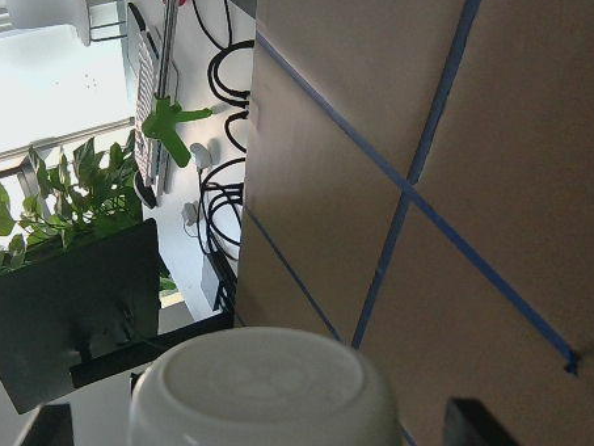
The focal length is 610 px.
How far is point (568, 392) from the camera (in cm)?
36.9
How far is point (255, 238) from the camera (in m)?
0.771
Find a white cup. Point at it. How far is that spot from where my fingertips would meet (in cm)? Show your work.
Where the fingertips would meet: at (254, 413), depth ≈ 16.0 cm
White cup: at (276, 417), depth ≈ 12.1 cm
Forward = object depth - fingertip depth = 12.1 - 16.0 = -3.9 cm
Right of the fingertips ≈ 0.1 cm
Down from the fingertips ≈ -1.3 cm
Distance = √(forward² + right² + down²) = √((-3.9)² + 0.1² + (-1.3)²) = 4.1 cm
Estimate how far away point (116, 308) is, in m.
1.087
